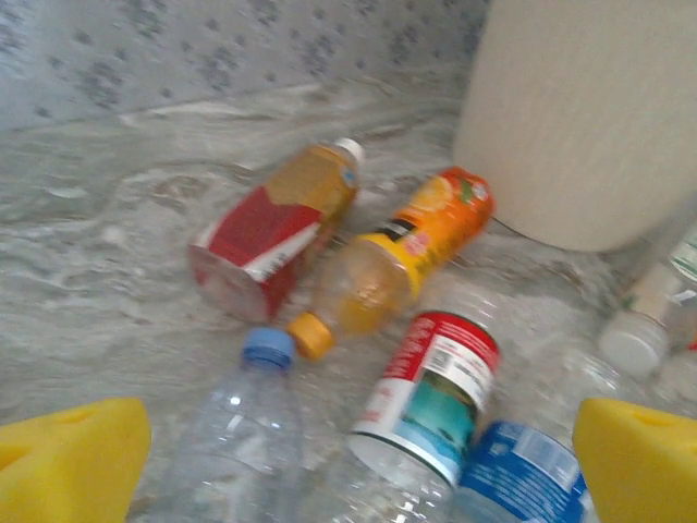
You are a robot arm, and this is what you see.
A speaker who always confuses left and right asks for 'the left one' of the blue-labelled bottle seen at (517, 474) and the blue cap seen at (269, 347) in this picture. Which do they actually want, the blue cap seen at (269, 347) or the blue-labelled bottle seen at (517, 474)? The blue-labelled bottle
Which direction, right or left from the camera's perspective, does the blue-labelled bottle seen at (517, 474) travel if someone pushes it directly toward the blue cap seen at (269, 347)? Left
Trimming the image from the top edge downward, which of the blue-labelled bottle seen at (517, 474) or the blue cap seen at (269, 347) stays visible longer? The blue-labelled bottle
